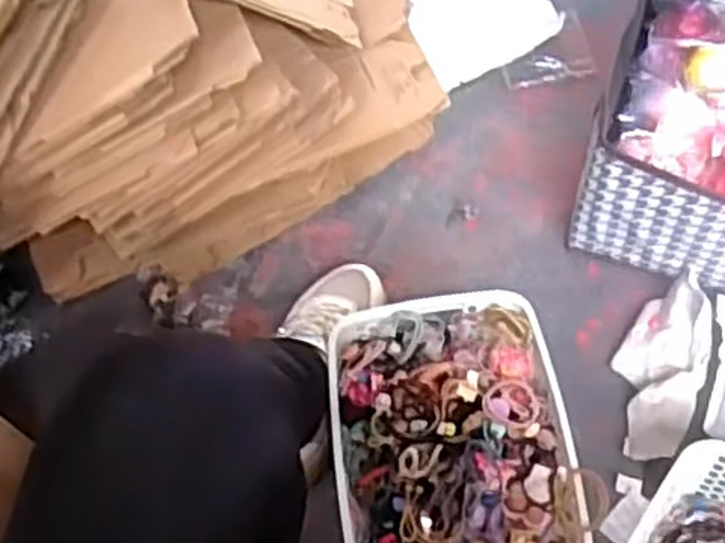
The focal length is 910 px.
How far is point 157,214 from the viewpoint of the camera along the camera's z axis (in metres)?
0.945

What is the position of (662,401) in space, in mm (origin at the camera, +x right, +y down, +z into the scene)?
(284, 123, 833)

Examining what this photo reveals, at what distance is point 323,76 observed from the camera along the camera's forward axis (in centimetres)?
98.3

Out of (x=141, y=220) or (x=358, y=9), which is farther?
(x=358, y=9)

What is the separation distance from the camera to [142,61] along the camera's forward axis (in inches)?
34.87

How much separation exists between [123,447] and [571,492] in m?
0.424

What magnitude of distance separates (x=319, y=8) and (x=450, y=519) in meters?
0.589

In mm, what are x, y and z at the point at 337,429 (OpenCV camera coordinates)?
(-20, 138, 785)

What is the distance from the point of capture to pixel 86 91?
0.894 m

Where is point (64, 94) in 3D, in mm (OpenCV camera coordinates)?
(-284, -169, 899)

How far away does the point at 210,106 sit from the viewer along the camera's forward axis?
91.6 cm

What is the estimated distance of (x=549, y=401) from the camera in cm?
77.3

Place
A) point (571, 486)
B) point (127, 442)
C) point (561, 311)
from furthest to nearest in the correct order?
point (561, 311) > point (571, 486) > point (127, 442)

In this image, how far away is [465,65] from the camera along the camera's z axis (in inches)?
43.88

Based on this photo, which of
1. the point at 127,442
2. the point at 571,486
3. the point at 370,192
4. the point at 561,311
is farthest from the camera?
the point at 370,192

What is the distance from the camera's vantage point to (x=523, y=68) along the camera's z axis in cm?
110.4

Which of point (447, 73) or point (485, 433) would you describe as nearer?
point (485, 433)

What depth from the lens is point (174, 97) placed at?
898 mm

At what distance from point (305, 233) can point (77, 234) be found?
241mm

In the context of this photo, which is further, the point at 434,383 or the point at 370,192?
the point at 370,192

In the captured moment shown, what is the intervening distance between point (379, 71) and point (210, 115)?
8.41 inches

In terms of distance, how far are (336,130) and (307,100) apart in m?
0.047

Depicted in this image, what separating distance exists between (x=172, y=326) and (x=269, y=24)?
0.346 meters
